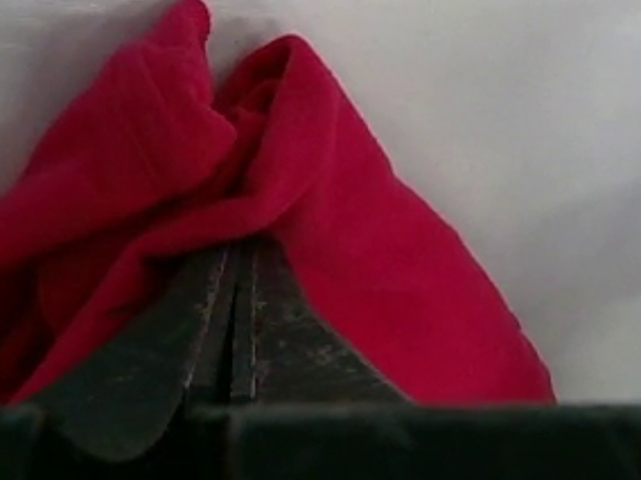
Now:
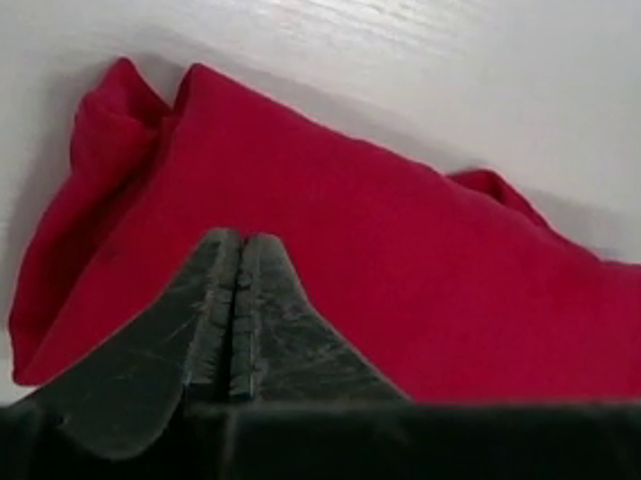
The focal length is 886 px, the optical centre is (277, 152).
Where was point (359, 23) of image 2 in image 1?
hidden
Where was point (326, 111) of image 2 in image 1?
hidden
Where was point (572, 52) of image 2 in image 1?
[586, 108]
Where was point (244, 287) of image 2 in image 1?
on the gripper
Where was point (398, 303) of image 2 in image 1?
out of view
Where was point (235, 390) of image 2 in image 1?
on the gripper
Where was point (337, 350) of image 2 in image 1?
on the gripper
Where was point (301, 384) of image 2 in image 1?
on the gripper
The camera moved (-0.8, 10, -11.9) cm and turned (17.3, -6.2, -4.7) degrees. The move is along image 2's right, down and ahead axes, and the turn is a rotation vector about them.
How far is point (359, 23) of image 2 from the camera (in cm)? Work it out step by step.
Match in image 1: hidden, so can't triangulate
Estimated depth ~ 28.7 cm
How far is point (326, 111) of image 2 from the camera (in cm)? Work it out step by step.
Match in image 1: hidden, so can't triangulate
Estimated depth ~ 29.0 cm
